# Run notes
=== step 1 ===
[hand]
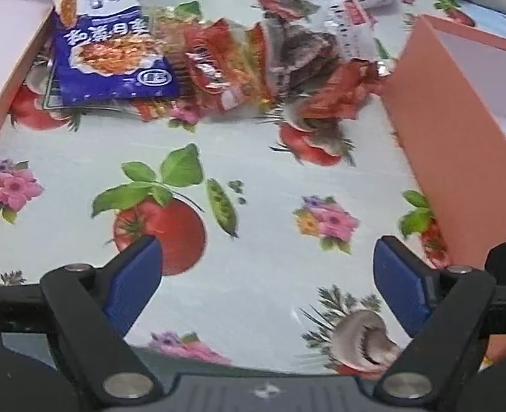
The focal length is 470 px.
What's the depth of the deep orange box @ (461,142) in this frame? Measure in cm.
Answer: 39.0
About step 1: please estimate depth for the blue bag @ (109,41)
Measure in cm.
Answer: 41.4
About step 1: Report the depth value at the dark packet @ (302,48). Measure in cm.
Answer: 47.0
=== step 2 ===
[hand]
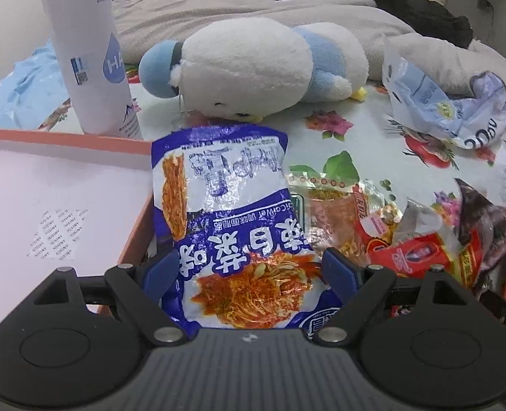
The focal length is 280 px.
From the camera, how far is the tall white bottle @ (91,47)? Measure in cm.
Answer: 16.4
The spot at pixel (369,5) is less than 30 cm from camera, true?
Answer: No.
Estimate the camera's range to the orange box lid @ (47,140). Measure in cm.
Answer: 23.3
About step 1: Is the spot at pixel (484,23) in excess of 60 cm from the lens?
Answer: Yes.
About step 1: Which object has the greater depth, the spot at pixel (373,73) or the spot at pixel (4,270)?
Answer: spot at pixel (373,73)
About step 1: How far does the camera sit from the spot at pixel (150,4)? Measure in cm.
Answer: 53.0
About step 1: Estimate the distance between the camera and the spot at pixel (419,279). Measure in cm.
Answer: 10.5
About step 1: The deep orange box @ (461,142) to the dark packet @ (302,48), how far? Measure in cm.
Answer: 19.1
